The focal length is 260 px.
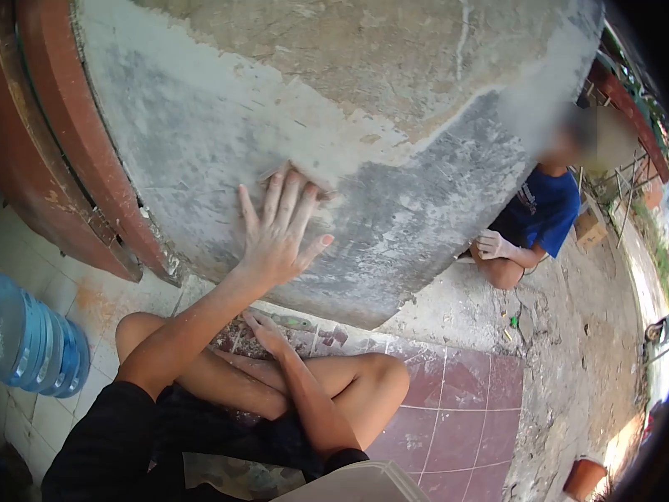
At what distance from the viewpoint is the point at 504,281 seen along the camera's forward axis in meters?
0.692

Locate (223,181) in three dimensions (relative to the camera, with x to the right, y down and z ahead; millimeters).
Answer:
(-152, -98, 326)

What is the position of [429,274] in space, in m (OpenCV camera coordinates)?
(0.154, 0.036, 0.395)

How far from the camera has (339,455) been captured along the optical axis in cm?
33.2

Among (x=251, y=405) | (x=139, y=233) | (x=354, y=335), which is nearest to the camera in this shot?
(x=139, y=233)

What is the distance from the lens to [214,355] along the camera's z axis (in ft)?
1.664

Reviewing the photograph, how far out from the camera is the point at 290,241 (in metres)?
0.338

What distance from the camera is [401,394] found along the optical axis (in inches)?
17.73

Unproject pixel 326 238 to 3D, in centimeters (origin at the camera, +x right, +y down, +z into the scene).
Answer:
(-1.1, -1.7, 34.1)

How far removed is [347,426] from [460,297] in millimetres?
654

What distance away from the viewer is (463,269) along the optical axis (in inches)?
36.17

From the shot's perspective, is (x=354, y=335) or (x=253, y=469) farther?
(x=354, y=335)

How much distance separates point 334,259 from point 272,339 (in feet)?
0.691

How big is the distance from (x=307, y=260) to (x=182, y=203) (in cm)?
24.3

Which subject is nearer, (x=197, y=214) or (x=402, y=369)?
(x=197, y=214)

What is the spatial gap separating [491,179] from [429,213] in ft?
0.293

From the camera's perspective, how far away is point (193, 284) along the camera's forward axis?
658 millimetres

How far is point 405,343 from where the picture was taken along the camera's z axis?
0.701m

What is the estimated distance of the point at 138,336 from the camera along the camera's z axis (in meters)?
0.357

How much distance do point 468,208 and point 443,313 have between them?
63.2 cm

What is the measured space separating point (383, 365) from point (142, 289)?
69.8cm

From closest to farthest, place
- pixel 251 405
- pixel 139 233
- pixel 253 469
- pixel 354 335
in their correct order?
pixel 253 469
pixel 139 233
pixel 251 405
pixel 354 335
